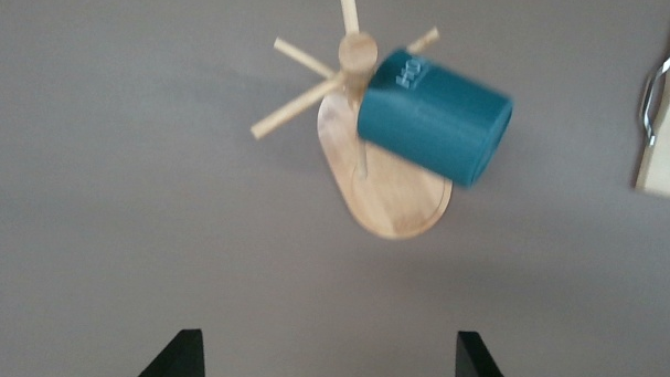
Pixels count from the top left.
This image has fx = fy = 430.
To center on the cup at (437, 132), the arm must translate right.
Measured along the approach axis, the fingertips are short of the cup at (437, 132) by 14.9 cm.
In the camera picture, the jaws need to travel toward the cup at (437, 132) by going up.
